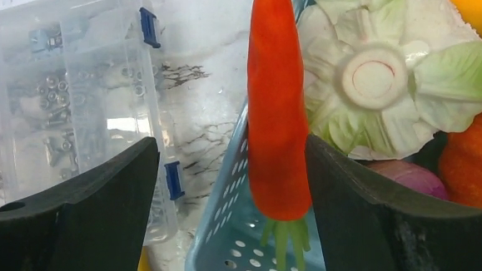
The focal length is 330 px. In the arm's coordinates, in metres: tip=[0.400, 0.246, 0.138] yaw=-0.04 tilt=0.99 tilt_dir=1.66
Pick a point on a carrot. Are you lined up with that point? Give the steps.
Carrot: pixel (279, 129)
Where the gripper would land if lowered vertically: (245, 143)
Gap right in the picture: about 0.021 m
Gap up in the picture: about 0.008 m
Picture right, in the arm's axes = (cos(yaw), sin(yaw)) = (cos(-0.04), sin(-0.04)) = (0.999, -0.040)
Picture up, in the arm's axes = (-sin(yaw), cos(yaw)) = (0.040, 0.999)
Move = gap right * picture right + gap up * picture up = 0.021 * (0.999, -0.040) + 0.008 * (0.040, 0.999) = (0.021, 0.007) m
Goal = tip + move = (0.400, 0.246) + (0.021, 0.007) = (0.421, 0.253) m
Length of the move = sqrt(0.021^2 + 0.007^2) = 0.022 m
Lined up (within 0.02 m)? 0.022 >= 0.02, so no
